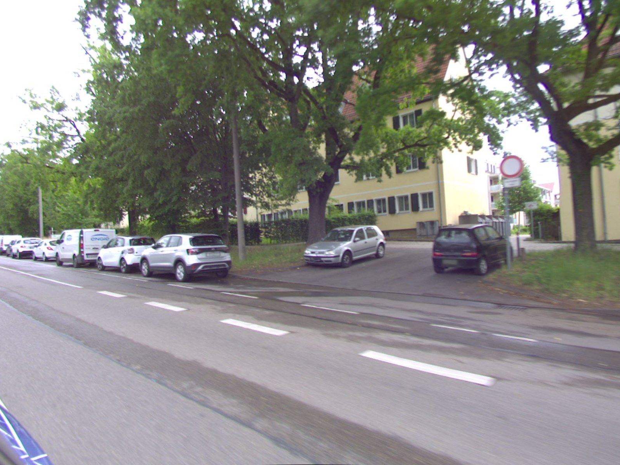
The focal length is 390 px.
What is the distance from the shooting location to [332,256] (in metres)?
14.1

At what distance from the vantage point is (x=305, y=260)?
14.9m

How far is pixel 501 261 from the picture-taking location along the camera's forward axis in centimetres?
1242

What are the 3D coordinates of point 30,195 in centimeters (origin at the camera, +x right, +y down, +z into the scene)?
(-3658, -470, 5097)

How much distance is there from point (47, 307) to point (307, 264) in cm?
832

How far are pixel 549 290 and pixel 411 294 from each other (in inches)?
114

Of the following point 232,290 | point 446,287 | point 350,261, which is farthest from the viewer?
point 350,261

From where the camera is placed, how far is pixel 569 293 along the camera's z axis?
775 cm

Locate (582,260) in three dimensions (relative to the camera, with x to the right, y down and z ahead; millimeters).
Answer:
(7325, 743, 10307)

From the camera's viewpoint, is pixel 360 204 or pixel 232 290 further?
pixel 360 204

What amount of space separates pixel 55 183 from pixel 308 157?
23.0 meters

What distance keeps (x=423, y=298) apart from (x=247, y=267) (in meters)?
8.18

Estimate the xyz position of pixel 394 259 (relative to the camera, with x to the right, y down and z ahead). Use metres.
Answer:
(3.60, 1.12, 16.38)

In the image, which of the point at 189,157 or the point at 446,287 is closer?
the point at 446,287

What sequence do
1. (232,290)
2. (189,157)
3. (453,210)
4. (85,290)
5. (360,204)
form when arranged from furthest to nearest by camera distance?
(360,204) → (453,210) → (189,157) → (85,290) → (232,290)

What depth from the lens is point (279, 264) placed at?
15.3m

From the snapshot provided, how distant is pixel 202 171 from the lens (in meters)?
18.4

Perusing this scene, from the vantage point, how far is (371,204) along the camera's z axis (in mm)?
30044

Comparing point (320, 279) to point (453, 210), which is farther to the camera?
point (453, 210)

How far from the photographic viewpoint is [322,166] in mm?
15269

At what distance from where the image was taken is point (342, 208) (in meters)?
31.9

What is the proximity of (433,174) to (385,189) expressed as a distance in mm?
3830

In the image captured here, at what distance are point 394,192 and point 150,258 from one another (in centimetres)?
1940
